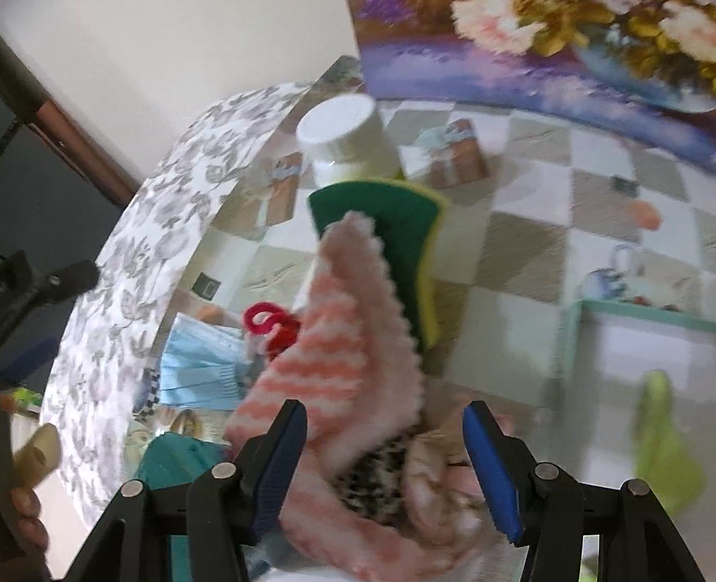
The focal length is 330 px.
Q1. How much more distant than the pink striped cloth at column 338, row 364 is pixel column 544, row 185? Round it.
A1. Looks like 6 cm.

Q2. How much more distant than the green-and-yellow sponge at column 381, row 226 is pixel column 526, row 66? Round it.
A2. Looks like 7 cm.

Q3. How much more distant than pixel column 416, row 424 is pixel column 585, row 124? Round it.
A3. Looks like 8 cm.

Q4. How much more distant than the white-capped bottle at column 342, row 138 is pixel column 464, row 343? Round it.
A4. Looks like 3 cm.

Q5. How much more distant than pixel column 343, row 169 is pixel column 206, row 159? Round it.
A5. Looks like 23 cm.

